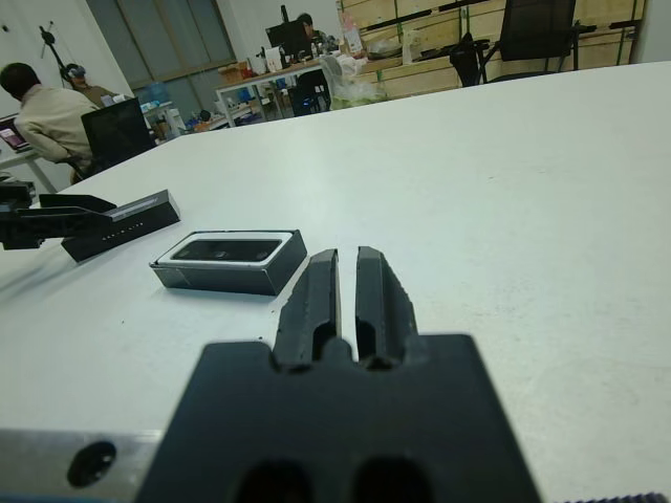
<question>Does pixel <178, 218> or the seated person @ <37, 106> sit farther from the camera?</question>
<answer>seated person @ <37, 106></answer>
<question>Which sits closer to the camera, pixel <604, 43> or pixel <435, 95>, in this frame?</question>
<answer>pixel <435, 95></answer>
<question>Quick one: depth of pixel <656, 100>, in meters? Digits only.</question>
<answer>0.327</answer>
